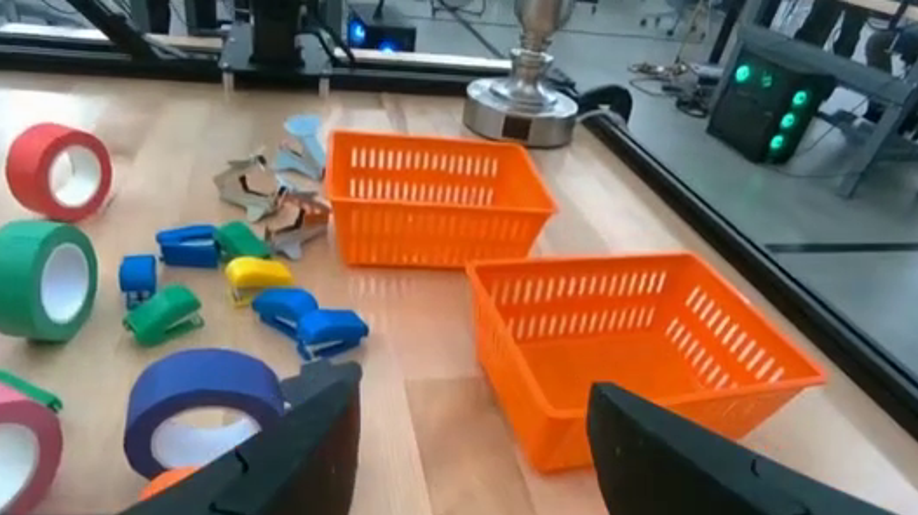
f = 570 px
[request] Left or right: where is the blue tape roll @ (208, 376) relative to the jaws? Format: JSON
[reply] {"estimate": "left"}
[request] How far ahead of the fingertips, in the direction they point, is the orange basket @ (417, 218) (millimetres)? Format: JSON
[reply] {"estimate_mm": 263}
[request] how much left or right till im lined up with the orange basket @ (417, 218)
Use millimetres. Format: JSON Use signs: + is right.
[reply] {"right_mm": -18}
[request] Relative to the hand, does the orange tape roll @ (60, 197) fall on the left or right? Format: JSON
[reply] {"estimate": "left"}
